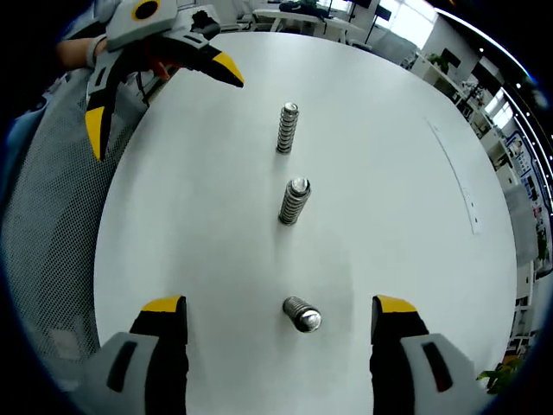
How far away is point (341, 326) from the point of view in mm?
133

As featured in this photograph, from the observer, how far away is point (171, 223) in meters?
0.151

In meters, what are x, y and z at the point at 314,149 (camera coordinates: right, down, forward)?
(0.040, -0.075, 0.198)

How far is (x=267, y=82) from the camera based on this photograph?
0.246 metres

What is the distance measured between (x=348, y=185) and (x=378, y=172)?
2.14 inches

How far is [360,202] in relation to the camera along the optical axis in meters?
0.179

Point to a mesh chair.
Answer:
(42, 259)

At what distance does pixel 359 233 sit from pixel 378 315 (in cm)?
9.7

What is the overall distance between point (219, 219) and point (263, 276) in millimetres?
64

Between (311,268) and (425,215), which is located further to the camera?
(425,215)

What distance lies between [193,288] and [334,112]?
279 millimetres

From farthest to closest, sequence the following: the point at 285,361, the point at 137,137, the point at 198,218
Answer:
1. the point at 137,137
2. the point at 198,218
3. the point at 285,361

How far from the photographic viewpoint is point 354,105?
9.78 inches

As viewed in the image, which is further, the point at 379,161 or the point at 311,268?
the point at 379,161

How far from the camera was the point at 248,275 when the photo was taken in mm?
143

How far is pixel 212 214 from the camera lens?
15.8 centimetres

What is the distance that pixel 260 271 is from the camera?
0.145m

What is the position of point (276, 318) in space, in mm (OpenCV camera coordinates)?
(-3, 86, 132)
